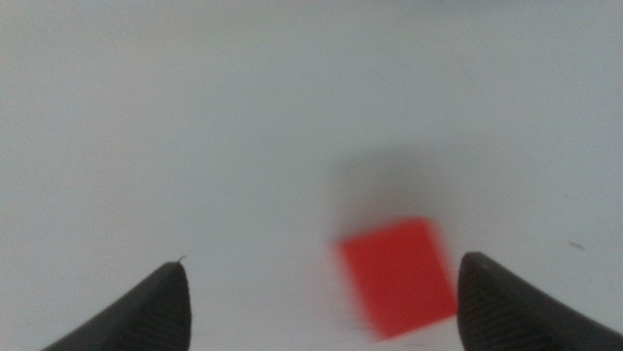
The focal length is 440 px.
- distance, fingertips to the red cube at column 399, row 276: 13.1 cm
